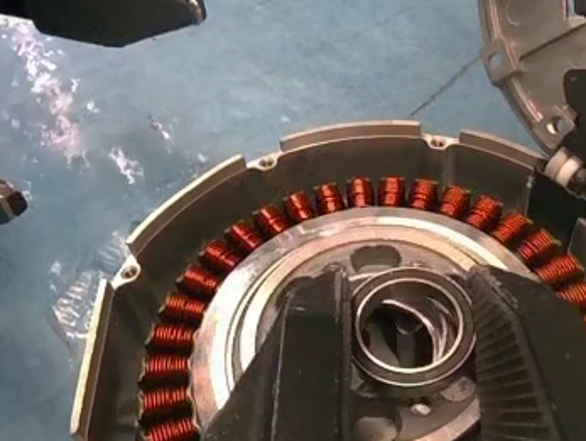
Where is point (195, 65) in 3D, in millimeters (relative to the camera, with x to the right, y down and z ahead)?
(-32, -51, 221)

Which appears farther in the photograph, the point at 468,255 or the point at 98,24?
the point at 98,24

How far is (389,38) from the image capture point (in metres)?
0.22

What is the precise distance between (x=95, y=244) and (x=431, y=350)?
0.10 metres

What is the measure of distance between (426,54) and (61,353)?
135mm

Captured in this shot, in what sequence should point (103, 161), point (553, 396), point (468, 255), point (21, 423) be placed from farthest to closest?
point (103, 161) → point (21, 423) → point (468, 255) → point (553, 396)

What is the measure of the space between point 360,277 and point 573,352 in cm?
4.0

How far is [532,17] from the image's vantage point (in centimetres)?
12.0

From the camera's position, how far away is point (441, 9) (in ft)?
0.73

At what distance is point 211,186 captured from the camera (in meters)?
0.13

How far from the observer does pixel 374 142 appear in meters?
0.13

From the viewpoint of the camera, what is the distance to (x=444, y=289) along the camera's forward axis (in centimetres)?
10.0

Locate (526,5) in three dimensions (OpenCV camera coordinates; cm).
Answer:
(4.3, -4.0, 12.1)

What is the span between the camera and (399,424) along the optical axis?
9.5 cm

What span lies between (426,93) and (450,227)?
3.70 inches

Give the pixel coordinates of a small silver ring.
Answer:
(411, 325)

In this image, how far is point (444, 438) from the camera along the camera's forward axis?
0.09 metres

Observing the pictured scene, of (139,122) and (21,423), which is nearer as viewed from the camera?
(21,423)
